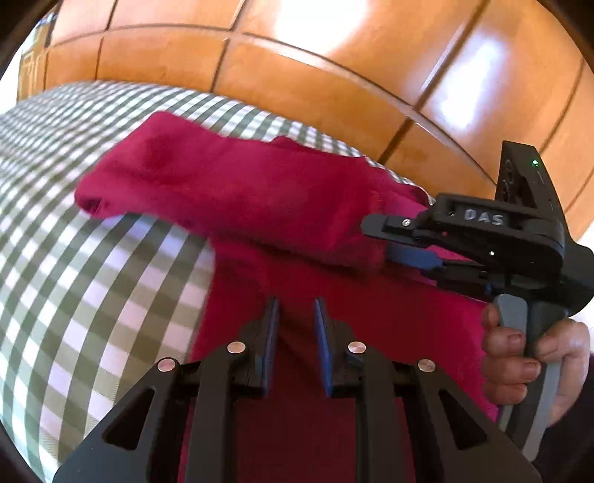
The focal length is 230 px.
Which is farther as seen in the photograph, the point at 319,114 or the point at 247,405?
the point at 319,114

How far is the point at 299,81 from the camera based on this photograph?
1.288 feet

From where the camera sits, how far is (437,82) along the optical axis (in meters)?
0.333

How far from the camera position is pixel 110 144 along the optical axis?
0.547ft

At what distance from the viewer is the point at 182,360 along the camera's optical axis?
98mm

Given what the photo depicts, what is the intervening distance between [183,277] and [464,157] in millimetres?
662

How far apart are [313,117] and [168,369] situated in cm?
51.4

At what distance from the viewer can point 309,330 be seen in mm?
136

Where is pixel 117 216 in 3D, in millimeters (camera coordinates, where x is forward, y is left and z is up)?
(129, 129, 25)

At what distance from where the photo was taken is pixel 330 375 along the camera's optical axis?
0.223ft

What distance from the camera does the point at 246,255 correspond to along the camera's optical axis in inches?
6.01

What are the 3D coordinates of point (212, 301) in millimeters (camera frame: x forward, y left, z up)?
(126, 48, -30)

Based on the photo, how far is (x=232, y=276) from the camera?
14.2cm

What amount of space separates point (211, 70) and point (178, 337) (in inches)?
19.45

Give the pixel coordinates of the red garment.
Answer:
(238, 186)

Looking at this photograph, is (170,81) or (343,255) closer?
(343,255)

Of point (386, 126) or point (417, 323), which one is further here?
point (386, 126)

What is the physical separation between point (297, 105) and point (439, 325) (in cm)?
48.0
